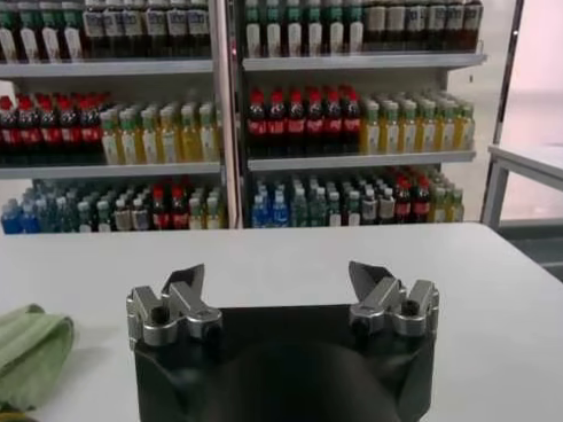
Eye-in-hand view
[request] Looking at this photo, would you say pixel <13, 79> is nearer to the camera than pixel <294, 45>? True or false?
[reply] False
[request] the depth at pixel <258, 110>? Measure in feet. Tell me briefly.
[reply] 4.6 feet or so.
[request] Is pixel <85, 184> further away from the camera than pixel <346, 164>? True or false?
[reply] True
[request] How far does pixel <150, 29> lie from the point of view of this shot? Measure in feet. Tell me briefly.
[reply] Somewhere near 4.4 feet.
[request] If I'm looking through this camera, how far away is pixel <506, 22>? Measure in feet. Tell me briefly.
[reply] About 4.5 feet.
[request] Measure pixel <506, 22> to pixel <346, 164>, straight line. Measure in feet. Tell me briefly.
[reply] About 2.5 feet, straight-line.
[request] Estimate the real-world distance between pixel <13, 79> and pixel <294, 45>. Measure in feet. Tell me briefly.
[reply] Around 4.0 feet, point to point.
